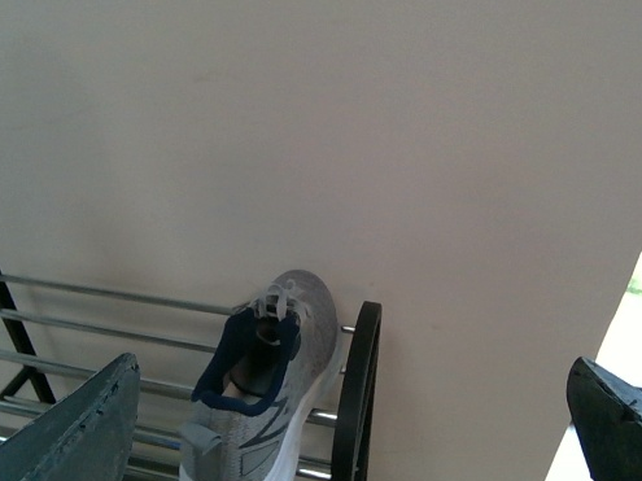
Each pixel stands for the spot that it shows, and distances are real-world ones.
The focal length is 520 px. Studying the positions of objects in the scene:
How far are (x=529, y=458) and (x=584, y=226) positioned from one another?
13.63 inches

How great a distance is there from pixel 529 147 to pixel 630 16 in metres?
0.123

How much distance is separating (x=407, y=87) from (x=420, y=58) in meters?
0.026

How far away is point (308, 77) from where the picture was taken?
47.6 cm

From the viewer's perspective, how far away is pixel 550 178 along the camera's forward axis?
48.5cm

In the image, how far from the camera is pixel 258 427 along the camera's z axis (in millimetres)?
335

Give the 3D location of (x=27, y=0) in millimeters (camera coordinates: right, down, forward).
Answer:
(-278, -227, 486)

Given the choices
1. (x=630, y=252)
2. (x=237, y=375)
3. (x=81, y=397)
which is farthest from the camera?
(x=630, y=252)

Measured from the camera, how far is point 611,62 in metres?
0.429

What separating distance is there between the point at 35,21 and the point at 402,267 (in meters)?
0.440

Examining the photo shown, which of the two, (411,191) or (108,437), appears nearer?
(108,437)

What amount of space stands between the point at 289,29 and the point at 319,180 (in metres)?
0.145

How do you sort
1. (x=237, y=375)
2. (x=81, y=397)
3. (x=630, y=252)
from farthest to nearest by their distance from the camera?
(x=630, y=252)
(x=237, y=375)
(x=81, y=397)

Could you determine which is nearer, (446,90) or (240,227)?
(446,90)

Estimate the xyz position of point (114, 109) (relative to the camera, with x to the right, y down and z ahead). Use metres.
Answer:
(-0.212, -0.134, 0.528)

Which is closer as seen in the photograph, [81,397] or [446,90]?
[81,397]

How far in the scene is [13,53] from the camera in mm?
515

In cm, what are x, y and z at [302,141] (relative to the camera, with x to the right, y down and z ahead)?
(-1.8, -9.6, 50.9)

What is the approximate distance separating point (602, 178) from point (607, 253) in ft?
0.269

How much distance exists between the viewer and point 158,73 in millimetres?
500

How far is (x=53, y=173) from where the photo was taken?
0.580m

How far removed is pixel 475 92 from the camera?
0.458 meters

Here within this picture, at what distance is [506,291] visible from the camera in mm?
552
